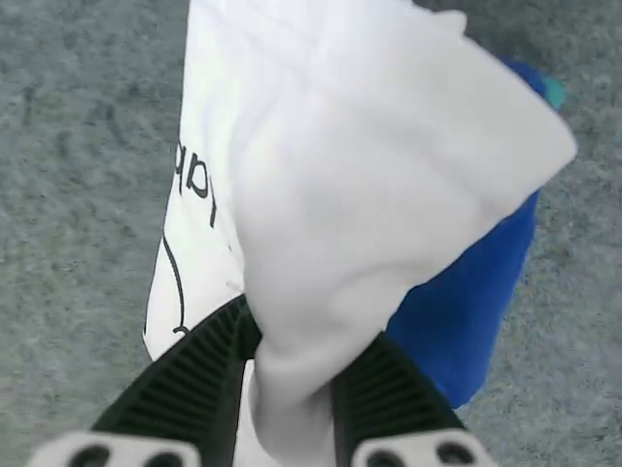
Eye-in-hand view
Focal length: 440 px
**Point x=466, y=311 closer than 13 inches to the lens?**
Yes.

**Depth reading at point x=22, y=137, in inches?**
8.8 inches.

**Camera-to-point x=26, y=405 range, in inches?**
10.1 inches.

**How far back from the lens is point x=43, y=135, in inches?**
8.8 inches.

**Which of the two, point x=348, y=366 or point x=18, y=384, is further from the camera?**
Point x=18, y=384.

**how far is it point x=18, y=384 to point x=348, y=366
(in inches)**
9.5 inches.

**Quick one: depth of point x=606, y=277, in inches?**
10.1 inches.

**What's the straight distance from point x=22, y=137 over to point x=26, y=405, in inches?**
6.1 inches.

